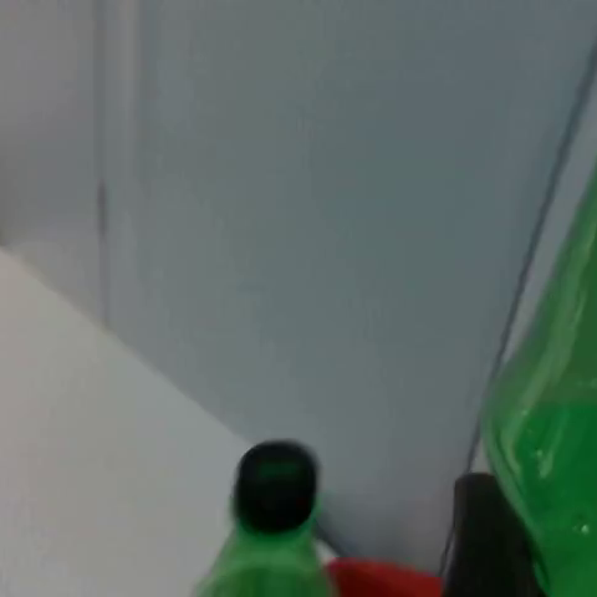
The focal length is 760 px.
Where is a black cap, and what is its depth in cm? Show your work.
Position in the image: (277, 472)
Edges: (274, 442), (274, 532)
Size in pixels = 532 − 442 = 90 px
True size ≈ 3.2 cm
Distance = focal length × true size ÷ size in pixels = 760 × 3.2 ÷ 90 = 27.0 cm
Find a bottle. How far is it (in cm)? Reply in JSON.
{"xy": [266, 559], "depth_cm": 26.8}
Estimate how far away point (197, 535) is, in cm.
54.3
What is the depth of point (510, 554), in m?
0.089
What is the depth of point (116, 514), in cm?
55.1
